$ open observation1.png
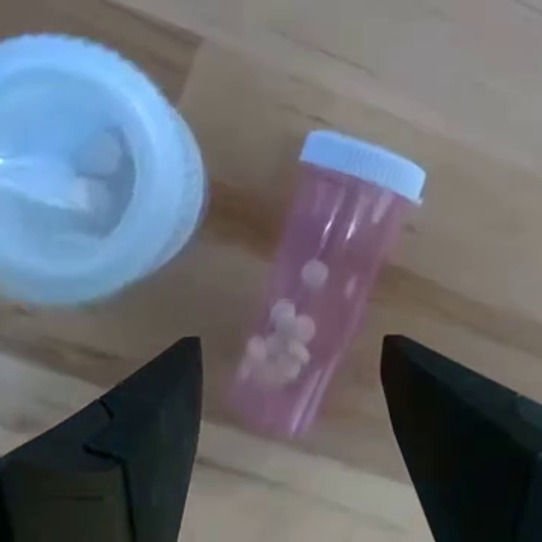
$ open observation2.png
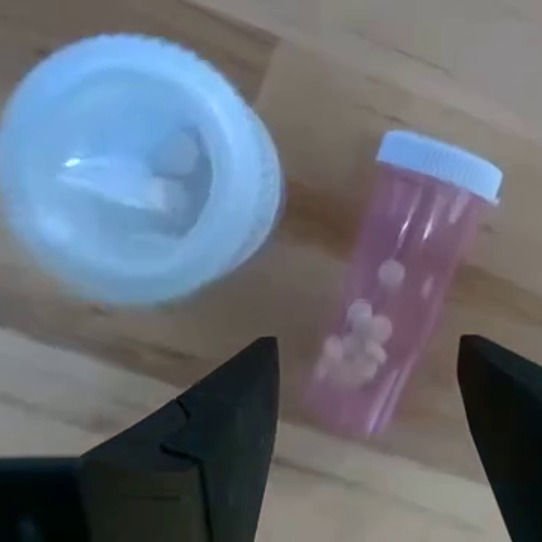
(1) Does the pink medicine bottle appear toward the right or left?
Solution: right
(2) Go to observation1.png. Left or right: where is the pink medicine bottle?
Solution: right
